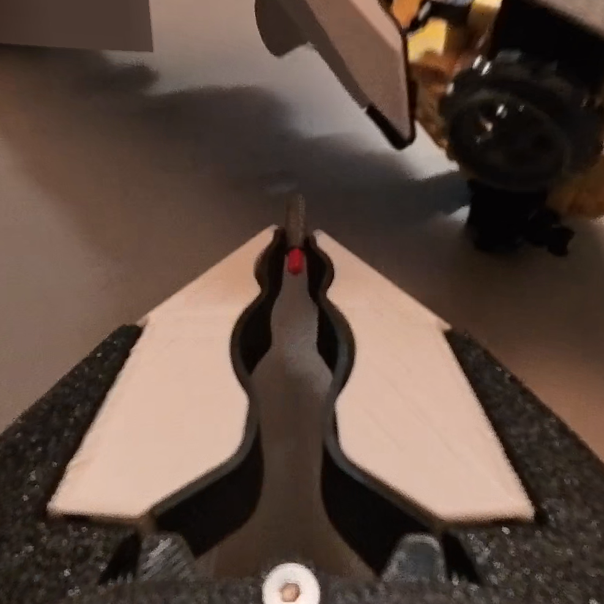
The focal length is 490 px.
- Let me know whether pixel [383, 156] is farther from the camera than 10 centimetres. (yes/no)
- yes
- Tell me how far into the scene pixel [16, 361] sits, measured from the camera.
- 20.4 centimetres
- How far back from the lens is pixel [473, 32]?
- 13.9 centimetres
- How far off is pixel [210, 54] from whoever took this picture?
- 27.5 centimetres
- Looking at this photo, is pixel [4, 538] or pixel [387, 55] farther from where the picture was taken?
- pixel [387, 55]
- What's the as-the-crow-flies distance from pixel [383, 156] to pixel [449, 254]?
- 6.0 centimetres
